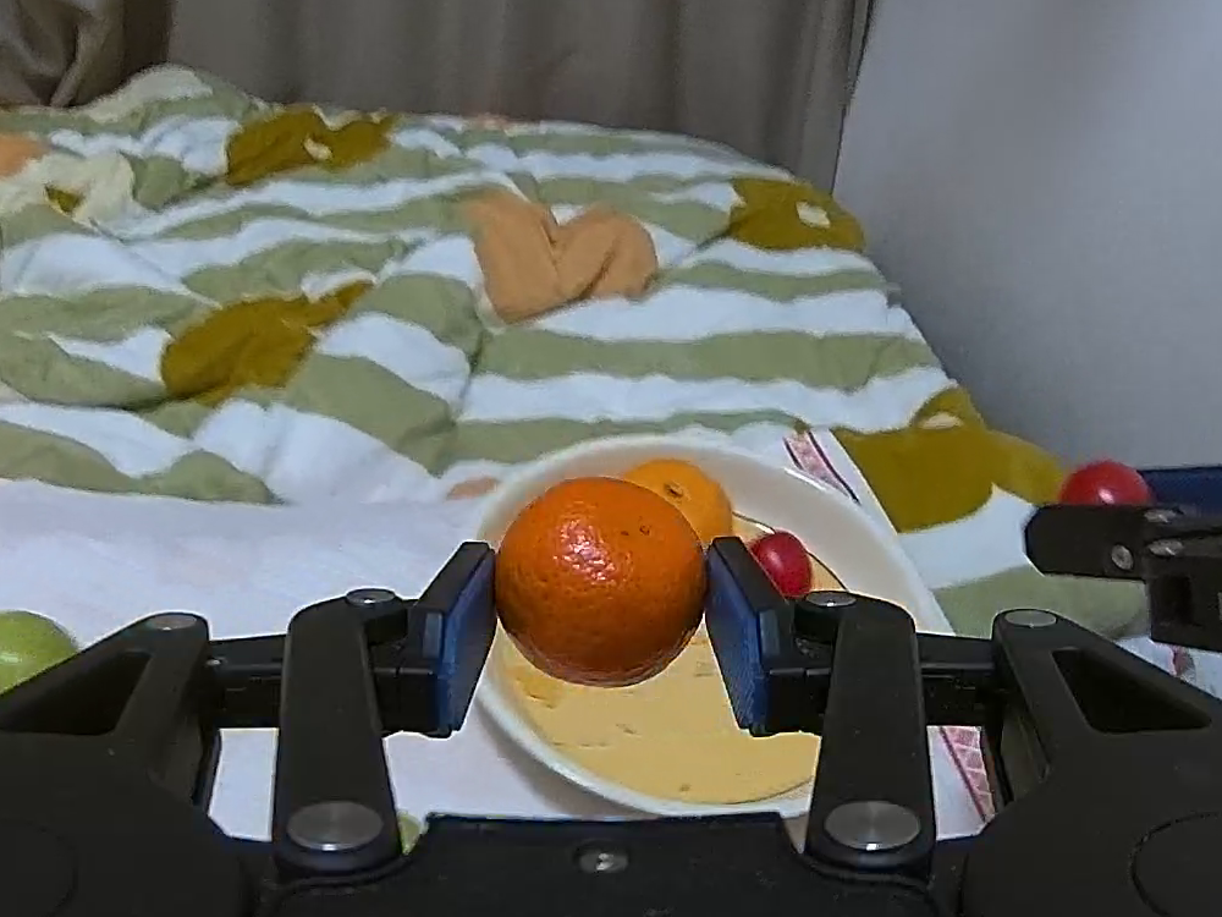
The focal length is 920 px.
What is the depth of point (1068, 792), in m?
0.061
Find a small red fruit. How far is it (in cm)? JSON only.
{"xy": [1095, 483], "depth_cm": 21.5}
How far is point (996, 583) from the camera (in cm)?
57.5
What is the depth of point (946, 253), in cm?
117.0
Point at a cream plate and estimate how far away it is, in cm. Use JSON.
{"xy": [851, 543], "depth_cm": 40.7}
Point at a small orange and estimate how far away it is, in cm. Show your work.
Location: (600, 571)
Endpoints: (495, 574), (704, 588)
Size in the image = sqrt((704 - 495)^2 + (588 - 574)^2) = 209 px
Real size ≈ 3.2 cm
Depth = focal length * real size / size in the image = 920 * 3.2 / 209 = 14.1 cm
